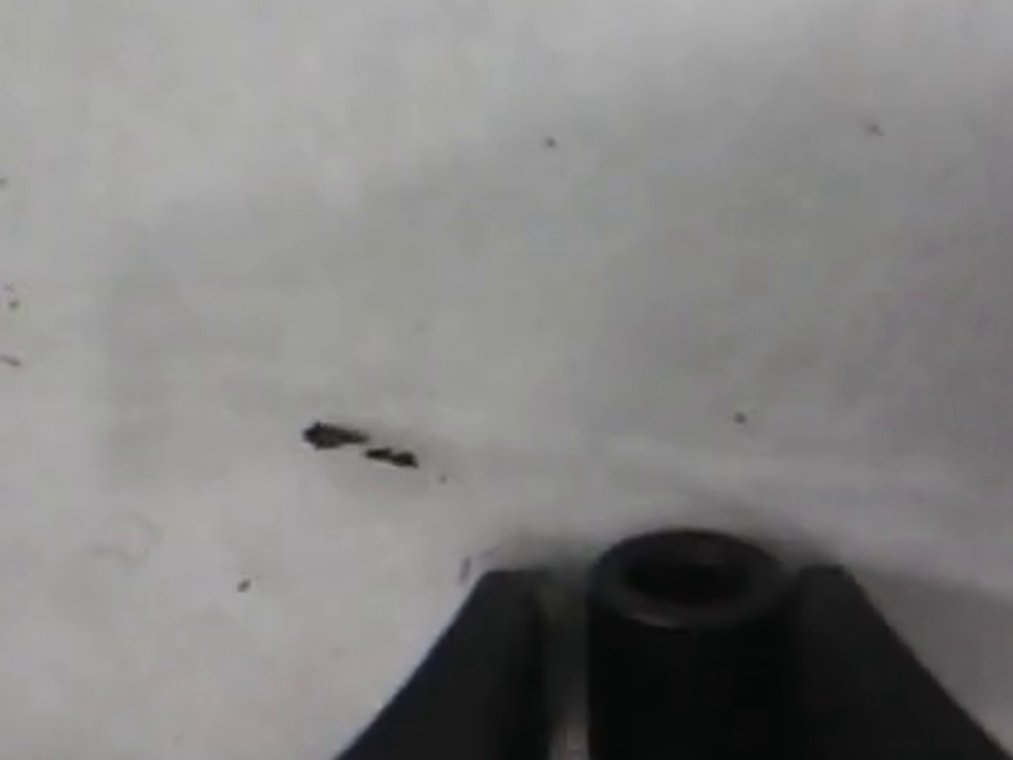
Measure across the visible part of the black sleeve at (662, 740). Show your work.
Real size ≈ 1.7 cm
Endpoints: (589, 734), (774, 750)
Size in the image = √((774 - 589)² + (750 - 734)²) = 186 px
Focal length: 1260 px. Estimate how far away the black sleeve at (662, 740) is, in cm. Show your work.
Distance from the camera = focal length × real size / size in the image = 1260 × 1.7 / 186 = 11.5 cm
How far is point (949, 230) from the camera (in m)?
0.11
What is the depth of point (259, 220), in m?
0.12
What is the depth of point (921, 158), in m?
0.11
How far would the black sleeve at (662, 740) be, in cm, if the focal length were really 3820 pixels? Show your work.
Distance from the camera = focal length × real size / size in the image = 3820 × 1.7 / 186 = 34.9 cm
